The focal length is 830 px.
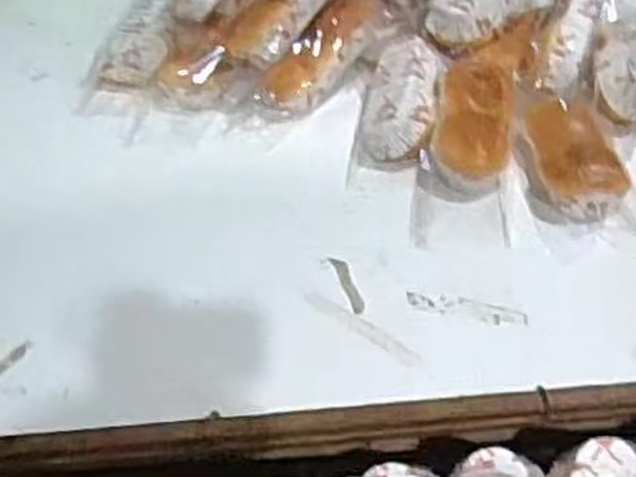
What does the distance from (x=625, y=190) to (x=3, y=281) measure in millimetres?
555

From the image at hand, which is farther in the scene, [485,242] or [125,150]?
[125,150]

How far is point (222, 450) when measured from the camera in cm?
64.8

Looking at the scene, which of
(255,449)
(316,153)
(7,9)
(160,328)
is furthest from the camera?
(7,9)

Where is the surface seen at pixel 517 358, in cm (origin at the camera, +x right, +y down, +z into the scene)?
(15.6, 9.4, 64.2)

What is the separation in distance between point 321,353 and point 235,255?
139 mm

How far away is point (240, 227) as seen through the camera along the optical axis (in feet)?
2.583

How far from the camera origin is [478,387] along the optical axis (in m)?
0.632

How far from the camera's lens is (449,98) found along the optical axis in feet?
2.563

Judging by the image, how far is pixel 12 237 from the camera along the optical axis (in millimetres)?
829

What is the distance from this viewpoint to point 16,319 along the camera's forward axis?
758 millimetres

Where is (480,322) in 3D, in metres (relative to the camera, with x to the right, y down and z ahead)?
(0.132, 0.069, 0.671)

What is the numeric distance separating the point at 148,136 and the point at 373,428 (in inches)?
17.02

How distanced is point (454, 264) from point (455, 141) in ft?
0.379

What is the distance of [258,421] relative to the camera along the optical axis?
0.645 metres

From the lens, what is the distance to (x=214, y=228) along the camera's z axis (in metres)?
0.792

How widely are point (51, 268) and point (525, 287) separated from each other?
41.6 cm

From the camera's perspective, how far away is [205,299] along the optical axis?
28.86 inches

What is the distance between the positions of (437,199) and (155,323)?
0.268m

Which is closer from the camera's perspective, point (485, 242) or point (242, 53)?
point (485, 242)

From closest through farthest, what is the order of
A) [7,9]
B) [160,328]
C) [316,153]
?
1. [160,328]
2. [316,153]
3. [7,9]

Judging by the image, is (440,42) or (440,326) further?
(440,42)

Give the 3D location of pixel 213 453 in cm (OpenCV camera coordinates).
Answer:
(-7.4, 15.8, 64.9)
